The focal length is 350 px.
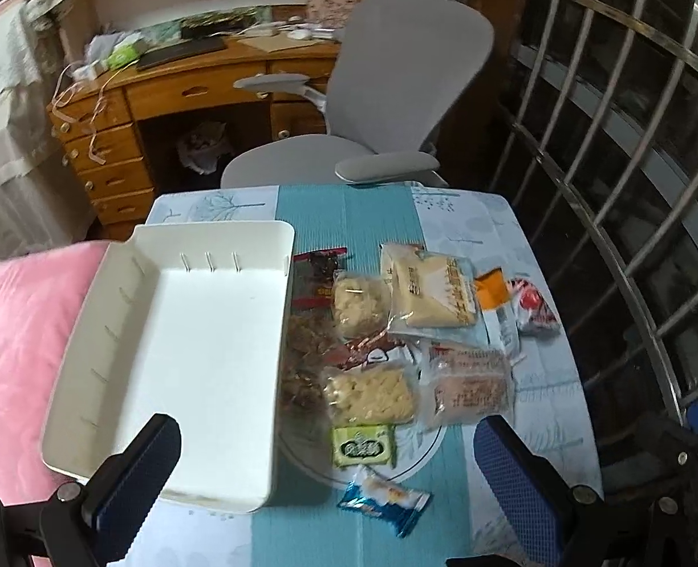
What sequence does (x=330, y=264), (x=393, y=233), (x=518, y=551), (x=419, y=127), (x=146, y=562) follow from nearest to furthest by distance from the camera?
1. (x=146, y=562)
2. (x=518, y=551)
3. (x=330, y=264)
4. (x=393, y=233)
5. (x=419, y=127)

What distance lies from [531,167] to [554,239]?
0.585 ft

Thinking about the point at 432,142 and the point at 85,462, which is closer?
the point at 85,462

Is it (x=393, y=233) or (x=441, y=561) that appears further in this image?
(x=393, y=233)

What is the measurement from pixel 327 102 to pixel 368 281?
0.766 metres

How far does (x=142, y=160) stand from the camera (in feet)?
3.571

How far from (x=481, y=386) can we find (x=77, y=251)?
0.819 metres

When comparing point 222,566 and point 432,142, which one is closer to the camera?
point 222,566

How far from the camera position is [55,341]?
1.613 ft

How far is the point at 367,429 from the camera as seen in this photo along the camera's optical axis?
1.100 feet

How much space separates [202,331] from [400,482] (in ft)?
0.951

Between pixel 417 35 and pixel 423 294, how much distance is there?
2.177ft

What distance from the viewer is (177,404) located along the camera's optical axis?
0.346 meters

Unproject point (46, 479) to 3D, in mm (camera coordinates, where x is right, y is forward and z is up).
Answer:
(-497, 346, -310)

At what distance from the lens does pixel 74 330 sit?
0.296 metres

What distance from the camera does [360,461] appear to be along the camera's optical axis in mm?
315

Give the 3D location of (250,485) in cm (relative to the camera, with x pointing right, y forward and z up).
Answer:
(-9.8, 30.3, -20.3)

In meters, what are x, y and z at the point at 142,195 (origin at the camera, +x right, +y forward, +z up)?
(-0.820, 1.212, 0.377)

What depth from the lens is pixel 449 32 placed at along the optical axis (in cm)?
61.2

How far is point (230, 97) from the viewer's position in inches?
38.63

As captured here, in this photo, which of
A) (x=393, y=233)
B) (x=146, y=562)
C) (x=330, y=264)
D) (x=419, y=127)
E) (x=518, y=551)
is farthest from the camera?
(x=419, y=127)

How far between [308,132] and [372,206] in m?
0.725

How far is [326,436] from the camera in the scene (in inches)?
13.49
